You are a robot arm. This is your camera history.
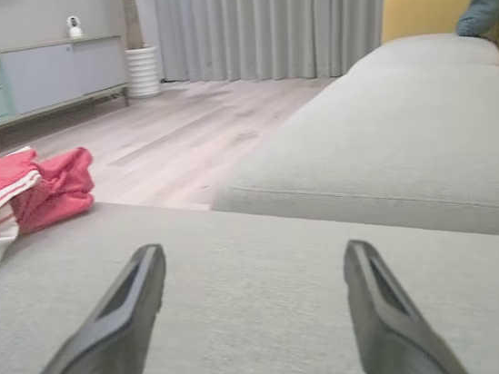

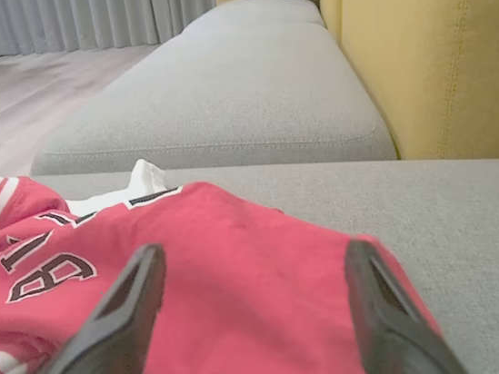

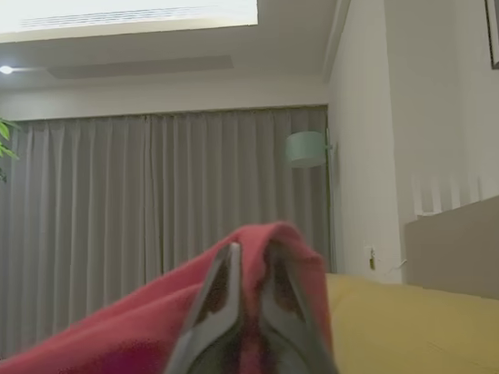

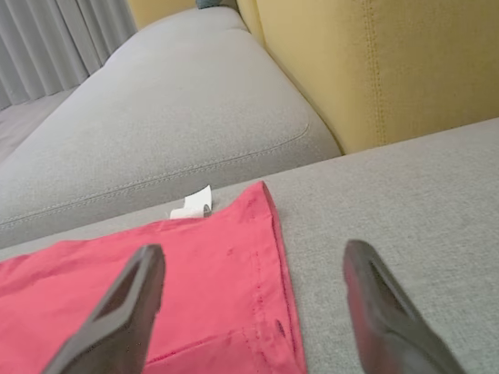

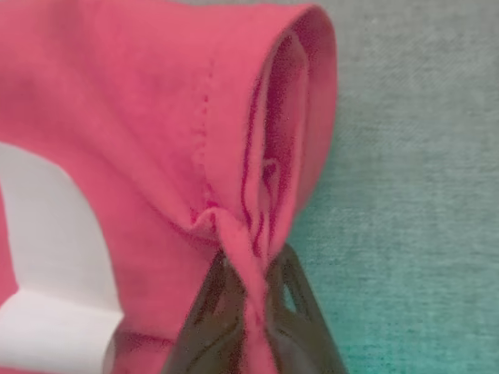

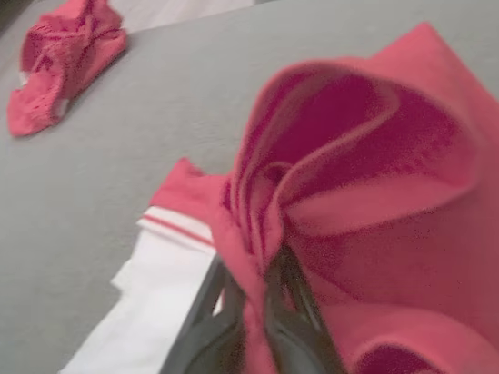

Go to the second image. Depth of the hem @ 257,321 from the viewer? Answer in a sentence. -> The camera depth at the hem @ 257,321 is 0.5 feet.
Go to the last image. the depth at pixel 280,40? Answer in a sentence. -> Pixel 280,40 is at a depth of 1.3 feet.
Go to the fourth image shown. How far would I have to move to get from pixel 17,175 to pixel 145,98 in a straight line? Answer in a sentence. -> The Euclidean distance from pixel 17,175 to pixel 145,98 measures 0.8 feet.
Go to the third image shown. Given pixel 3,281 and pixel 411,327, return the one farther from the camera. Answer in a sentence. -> Of pixel 3,281 and pixel 411,327, the one farther from the camera is pixel 3,281.
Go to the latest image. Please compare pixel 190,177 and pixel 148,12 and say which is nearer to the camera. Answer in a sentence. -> Of pixel 148,12 and pixel 190,177, the one nearer the lens is pixel 190,177.
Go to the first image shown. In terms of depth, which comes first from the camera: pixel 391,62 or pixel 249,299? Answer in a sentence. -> Checking pixel 391,62 against pixel 249,299, the one with less depth is pixel 249,299.
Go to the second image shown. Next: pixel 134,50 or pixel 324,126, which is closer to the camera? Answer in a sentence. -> Weighing pixel 134,50 against pixel 324,126 for camera distance, the nearer is pixel 324,126.
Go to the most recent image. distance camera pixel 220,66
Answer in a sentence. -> Pixel 220,66 appears at a camera distance of 1.3 feet.
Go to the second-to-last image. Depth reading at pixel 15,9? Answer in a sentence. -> The z-distance from the camera to pixel 15,9 is 0.4 feet.
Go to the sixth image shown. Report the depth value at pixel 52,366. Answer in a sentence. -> The estimated depth of pixel 52,366 from the camera is 0.9 feet.
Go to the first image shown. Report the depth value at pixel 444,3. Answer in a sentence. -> Along the camera's viewing axis, pixel 444,3 is 8.1 feet out.
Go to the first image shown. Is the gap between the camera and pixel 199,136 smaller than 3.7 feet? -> no
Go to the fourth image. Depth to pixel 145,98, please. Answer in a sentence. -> From the look of it, pixel 145,98 is 2.6 feet from the camera.
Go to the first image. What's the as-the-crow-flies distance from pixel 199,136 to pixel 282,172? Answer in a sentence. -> The distance from pixel 199,136 to pixel 282,172 is 5.6 feet.
